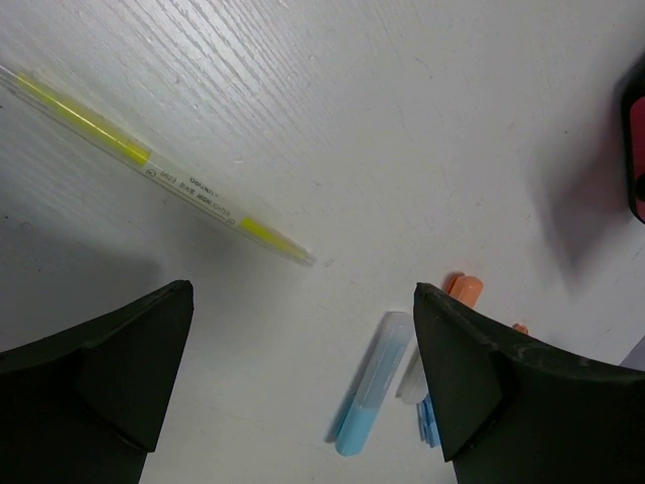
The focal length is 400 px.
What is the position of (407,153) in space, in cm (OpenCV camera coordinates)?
(5.2, -5.2, 22.3)

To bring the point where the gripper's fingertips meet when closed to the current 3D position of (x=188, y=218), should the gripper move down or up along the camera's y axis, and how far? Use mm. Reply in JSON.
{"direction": "up", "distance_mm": 29}

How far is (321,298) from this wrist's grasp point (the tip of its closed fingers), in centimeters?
9.0

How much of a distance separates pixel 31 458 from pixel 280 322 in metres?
0.162

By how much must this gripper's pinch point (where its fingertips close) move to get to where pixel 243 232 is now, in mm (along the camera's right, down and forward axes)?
(-29, -23, 43)

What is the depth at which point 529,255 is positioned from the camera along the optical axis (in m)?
0.343

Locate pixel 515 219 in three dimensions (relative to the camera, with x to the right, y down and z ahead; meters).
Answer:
(0.157, -0.021, 0.307)

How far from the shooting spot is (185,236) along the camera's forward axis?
178mm

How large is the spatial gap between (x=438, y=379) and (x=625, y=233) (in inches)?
17.31

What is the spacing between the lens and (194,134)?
162 mm

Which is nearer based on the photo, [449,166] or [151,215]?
[151,215]

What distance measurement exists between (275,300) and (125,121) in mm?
117

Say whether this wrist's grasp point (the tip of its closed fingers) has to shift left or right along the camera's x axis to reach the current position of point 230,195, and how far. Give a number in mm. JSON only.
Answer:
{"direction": "left", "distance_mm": 33}

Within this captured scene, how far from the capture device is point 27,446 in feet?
0.221

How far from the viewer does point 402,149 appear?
221 mm

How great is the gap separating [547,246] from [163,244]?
0.329 metres

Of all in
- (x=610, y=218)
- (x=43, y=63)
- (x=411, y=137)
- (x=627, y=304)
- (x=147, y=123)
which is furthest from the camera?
(x=627, y=304)

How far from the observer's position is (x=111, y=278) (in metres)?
0.170

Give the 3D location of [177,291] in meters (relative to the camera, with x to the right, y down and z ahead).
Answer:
(-0.047, 0.016, 0.134)

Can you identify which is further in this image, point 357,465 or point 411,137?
point 357,465

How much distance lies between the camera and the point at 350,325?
10.26 inches

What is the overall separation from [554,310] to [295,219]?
13.89 inches

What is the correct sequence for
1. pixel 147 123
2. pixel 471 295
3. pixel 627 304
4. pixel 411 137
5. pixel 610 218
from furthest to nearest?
pixel 627 304
pixel 610 218
pixel 471 295
pixel 411 137
pixel 147 123

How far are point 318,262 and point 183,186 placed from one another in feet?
0.289

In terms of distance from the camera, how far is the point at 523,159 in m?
0.281

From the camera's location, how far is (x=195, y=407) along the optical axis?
0.223 m
